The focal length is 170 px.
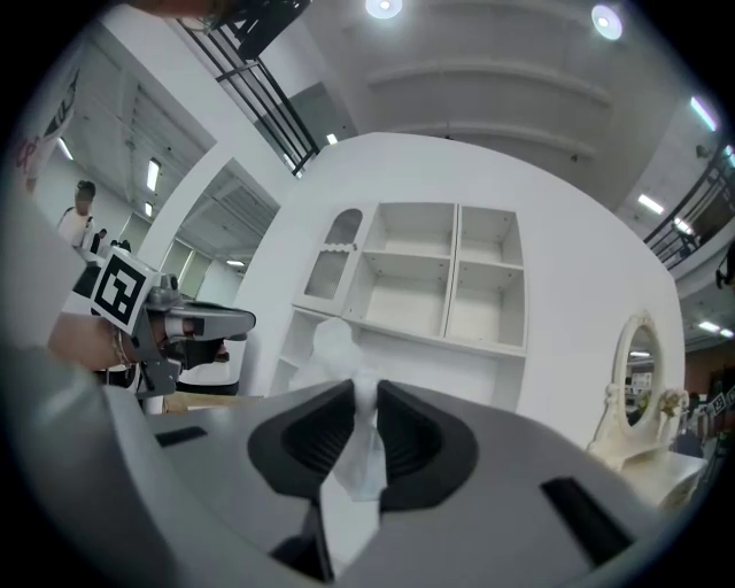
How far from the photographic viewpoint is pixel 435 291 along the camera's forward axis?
0.857m

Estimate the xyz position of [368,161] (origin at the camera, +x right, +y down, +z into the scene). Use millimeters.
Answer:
(-20, -1378, 1516)

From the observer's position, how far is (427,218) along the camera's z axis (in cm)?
87.1

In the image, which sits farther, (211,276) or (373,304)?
(211,276)

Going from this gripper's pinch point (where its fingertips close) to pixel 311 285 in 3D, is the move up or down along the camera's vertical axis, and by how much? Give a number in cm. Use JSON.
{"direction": "up", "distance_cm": 10.1}

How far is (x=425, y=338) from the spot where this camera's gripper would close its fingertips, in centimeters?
51.7

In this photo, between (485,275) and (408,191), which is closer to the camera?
(485,275)

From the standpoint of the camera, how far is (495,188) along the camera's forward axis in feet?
3.100

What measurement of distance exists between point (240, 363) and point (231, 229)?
340.6cm

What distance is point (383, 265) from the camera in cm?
86.7

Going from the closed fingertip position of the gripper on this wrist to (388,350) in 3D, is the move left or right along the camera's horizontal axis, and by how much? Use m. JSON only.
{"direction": "right", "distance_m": 0.100}

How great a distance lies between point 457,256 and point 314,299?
2.090ft

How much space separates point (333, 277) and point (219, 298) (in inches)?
242.18

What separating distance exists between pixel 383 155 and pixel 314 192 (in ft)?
2.649

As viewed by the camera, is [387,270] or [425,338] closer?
[425,338]

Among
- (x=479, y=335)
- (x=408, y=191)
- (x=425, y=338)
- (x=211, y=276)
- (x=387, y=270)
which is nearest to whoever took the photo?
(x=425, y=338)

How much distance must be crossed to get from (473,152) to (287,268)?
1927mm

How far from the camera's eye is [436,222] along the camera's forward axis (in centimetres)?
87.0

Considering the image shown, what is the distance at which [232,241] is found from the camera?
3.532 meters

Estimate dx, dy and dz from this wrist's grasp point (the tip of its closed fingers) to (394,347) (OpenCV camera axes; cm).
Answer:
(12.8, 20.6, 72.8)

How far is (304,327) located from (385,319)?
0.432 m

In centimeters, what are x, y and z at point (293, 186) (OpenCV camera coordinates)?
(-96.6, -137.4, 186.8)

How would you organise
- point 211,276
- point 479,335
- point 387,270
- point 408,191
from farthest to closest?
point 211,276, point 408,191, point 387,270, point 479,335

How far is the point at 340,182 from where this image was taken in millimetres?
1513

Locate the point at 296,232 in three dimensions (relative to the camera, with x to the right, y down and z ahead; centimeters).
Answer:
(-65.8, -56.5, 143.6)

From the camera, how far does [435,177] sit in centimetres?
113.9

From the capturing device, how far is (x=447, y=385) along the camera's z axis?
0.695 meters
